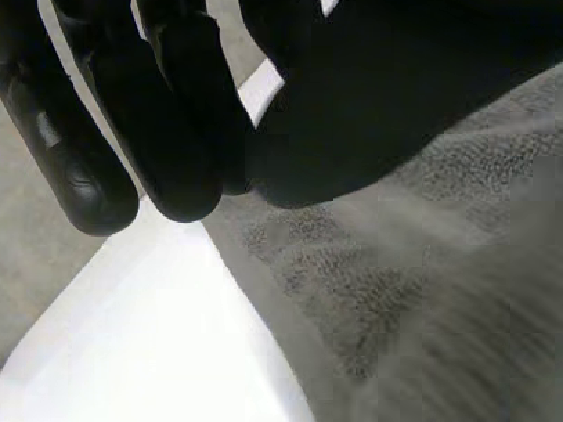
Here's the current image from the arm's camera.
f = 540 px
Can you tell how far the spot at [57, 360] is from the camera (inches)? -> 21.0 in
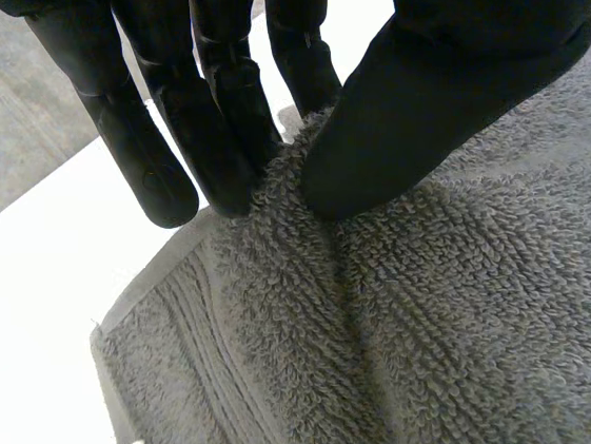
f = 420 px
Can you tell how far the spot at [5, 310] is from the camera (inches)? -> 15.7 in
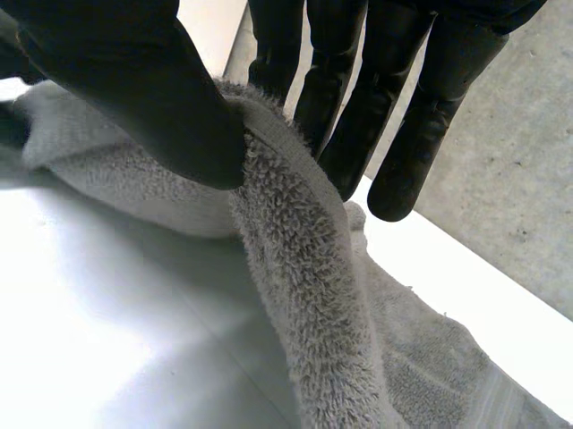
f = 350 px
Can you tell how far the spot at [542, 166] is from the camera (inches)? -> 22.1 in
